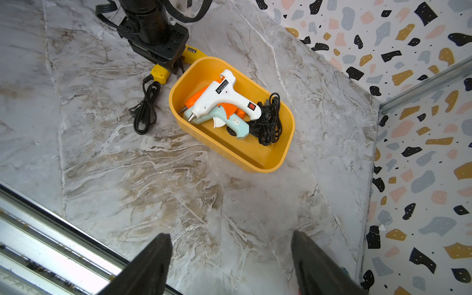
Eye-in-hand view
**Is the separation between the white glue gun and the tool tip below 14 cm? Return a boolean.**
False

**Approach-axis distance from fingertips to the yellow box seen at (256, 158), please. Give it in centimeters.**
Something like 26.0 cm.

**What's the left-right separation from the fingertips to the yellow box in centimeters?**
Maybe 5.1 cm right.

